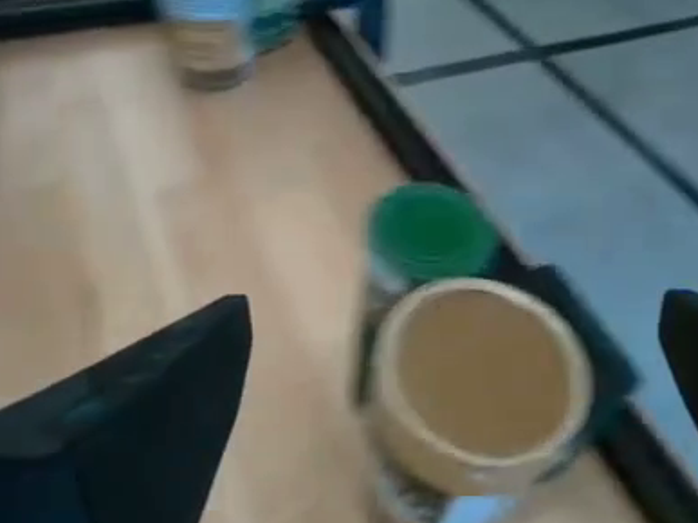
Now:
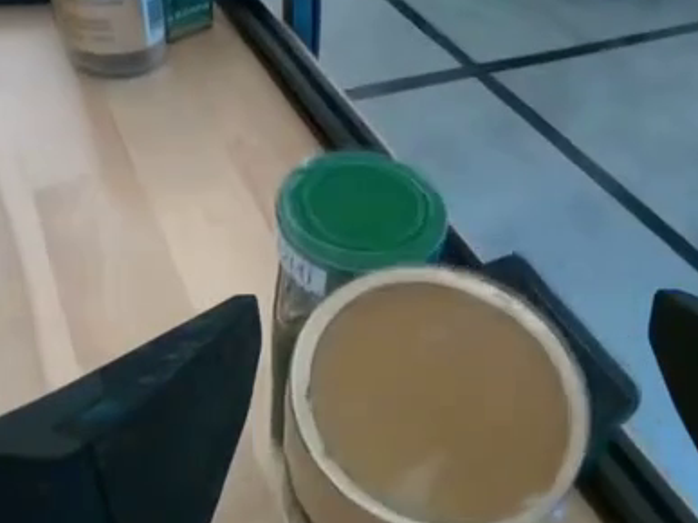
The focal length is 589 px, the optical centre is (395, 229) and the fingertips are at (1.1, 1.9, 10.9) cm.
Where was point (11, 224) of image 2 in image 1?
[141, 219]
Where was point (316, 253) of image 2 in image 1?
[394, 262]
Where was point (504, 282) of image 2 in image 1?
[533, 290]
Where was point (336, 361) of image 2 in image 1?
[411, 347]
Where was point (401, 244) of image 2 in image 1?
[457, 260]
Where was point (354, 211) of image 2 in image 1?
[422, 234]
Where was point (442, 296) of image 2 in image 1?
[486, 300]
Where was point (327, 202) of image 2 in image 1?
[405, 225]
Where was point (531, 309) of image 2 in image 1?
[552, 311]
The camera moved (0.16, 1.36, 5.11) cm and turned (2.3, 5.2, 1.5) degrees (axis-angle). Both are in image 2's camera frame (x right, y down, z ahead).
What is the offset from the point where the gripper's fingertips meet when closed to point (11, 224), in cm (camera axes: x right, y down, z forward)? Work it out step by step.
Same point in image 1: (141, 219)
Lens distortion: small
Without the rotation = (141, 219) rotated by (-2.3, -5.2, -1.5) degrees = (75, 250)
Shift in x = 75 − 11 = 64 px
Pixels from centre = 75 − 395 = -320 px
Depth = (focal length × move right − pixels from centre × move ahead) / shift = (589 × 0.16 − (-320) × 5.11) / 64 = (94.24 − (-1635.2)) / 64 = 1729.44 / 64 = 27.0 cm
Right of the camera ≈ -17.8 cm
Down from the camera ≈ -0.2 cm
Offset = (right, down, depth) − fingertips = (-17.8, -0.2, 27.0) − (1.1, 1.9, 10.9) = (-18.9, -2.1, 16.1) cm
Between the fingers? no
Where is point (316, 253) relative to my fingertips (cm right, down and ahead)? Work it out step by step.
Same point in image 1: (394, 262)
Lens distortion: small
Without the rotation = (394, 262) rotated by (-2.3, -5.2, -1.5) degrees = (341, 287)
Shift in y = 287 − 253 = 34 px
Pixels from centre = 287 − 229 = 58 px
Depth = (focal length × move down − pixels from centre × move ahead) / shift = (589 × 1.36 − 58 × 5.11) / 34 = (801.04 − 296.38) / 34 = 504.66 / 34 = 14.8 cm
Right of the camera = (x − centre x) × depth / focal length = (316 − 395) × 14.8 / 589 = -2.0 cm
Down from the camera = (y − centre y) × depth / focal length = (253 − 229) × 14.8 / 589 = 0.6 cm
Offset = (right, down, depth) − fingertips = (-2.0, 0.6, 14.8) − (1.1, 1.9, 10.9) = (-3.1, -1.3, 3.9) cm
Between the fingers? no
